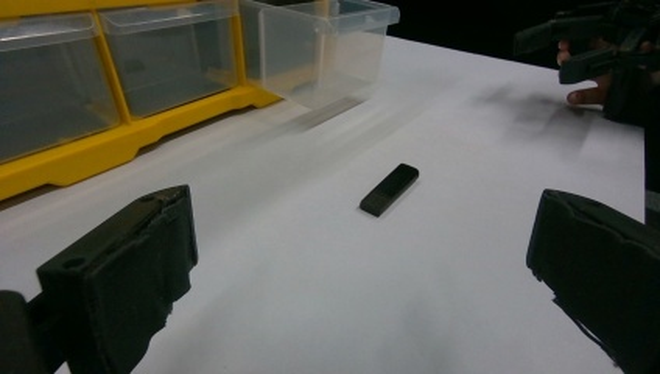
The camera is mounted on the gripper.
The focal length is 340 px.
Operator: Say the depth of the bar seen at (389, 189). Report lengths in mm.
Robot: approximately 248 mm
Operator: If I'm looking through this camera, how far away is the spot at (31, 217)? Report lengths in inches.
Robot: approximately 8.4 in
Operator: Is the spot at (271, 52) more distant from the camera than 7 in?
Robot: yes
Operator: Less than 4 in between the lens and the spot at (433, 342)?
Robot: no
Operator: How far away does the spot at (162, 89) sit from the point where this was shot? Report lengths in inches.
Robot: approximately 11.3 in
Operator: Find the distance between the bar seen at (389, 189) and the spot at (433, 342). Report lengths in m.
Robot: approximately 0.113 m
